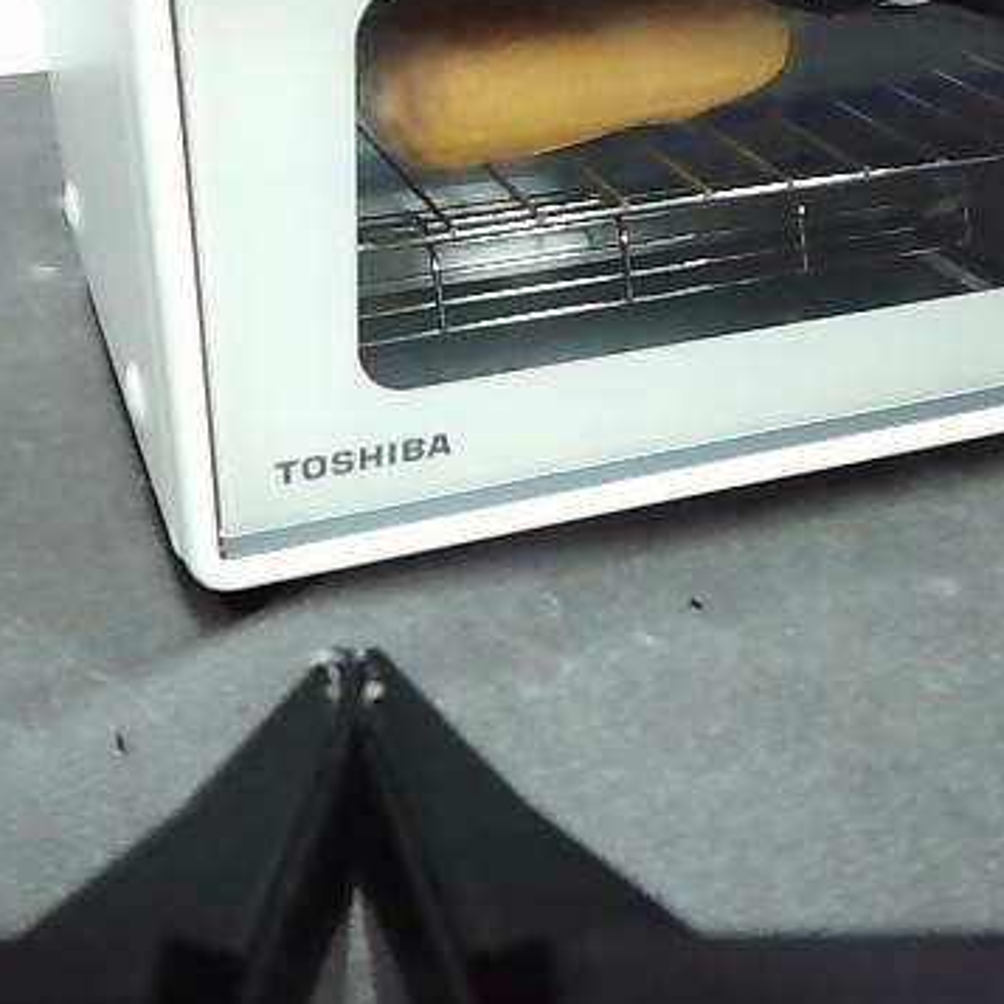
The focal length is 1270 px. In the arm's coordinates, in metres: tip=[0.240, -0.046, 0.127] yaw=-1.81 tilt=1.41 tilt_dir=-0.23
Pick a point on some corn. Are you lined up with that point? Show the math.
Corn: at (572, 71)
Where the gripper would land if it went straight down: below the picture
Gap right in the picture ≈ 0.047 m
Gap up in the picture ≈ 0.194 m
Picture right, in the arm's axes = (cos(yaw), sin(yaw)) = (cos(-1.81), sin(-1.81)) = (-0.237, -0.972)
Picture up, in the arm's axes = (-sin(yaw), cos(yaw)) = (0.972, -0.237)
Move = gap right × picture right + gap up × picture up = 0.047 × (-0.237, -0.972) + 0.194 × (0.972, -0.237) = (0.177, -0.092) m
New position = tip + move = (0.240, -0.046) + (0.177, -0.092) = (0.417, -0.138) m
Distance to move = √(0.177² + (-0.092)²) = 0.199 m
Lined up (within 0.02 m)? 0.199 ≥ 0.02, so no
